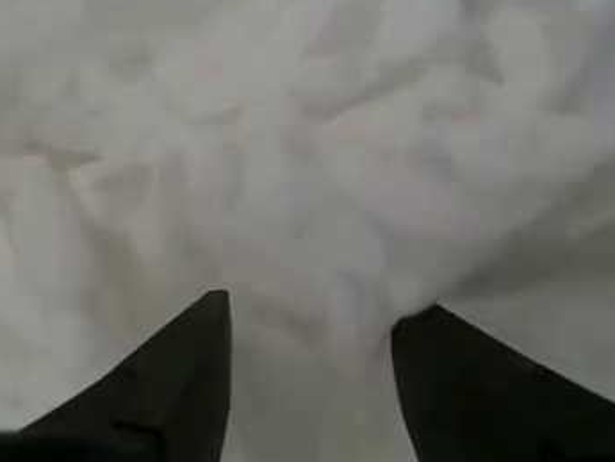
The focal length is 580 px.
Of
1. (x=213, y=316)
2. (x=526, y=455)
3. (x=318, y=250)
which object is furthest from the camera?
(x=318, y=250)

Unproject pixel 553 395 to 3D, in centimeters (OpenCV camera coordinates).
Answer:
(2.8, 1.9, 7.0)

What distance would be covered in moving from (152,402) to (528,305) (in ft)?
0.285

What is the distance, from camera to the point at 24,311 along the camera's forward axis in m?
0.139

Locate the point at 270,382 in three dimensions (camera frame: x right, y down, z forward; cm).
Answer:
(-0.9, 3.5, 13.3)

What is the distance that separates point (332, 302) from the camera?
128 millimetres

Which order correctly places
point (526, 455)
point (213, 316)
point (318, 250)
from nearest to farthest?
point (526, 455) → point (213, 316) → point (318, 250)

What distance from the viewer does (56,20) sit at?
13.4 cm

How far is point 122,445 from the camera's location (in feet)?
0.166

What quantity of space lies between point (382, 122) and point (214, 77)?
41mm

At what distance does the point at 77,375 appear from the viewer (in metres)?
0.138

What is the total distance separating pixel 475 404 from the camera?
7.7cm

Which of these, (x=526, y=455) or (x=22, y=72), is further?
(x=22, y=72)

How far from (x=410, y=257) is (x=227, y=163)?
0.150ft

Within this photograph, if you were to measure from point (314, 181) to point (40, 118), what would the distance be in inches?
2.90

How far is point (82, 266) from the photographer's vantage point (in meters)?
0.139

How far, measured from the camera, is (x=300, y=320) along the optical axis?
13.0 cm

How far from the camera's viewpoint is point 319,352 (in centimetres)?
13.1

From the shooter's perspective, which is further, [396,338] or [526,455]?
[396,338]

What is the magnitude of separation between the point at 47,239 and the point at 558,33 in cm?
12.3

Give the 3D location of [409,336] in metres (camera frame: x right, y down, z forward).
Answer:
(0.017, 0.018, 0.100)

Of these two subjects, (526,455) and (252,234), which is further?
(252,234)

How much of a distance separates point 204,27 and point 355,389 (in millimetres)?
91
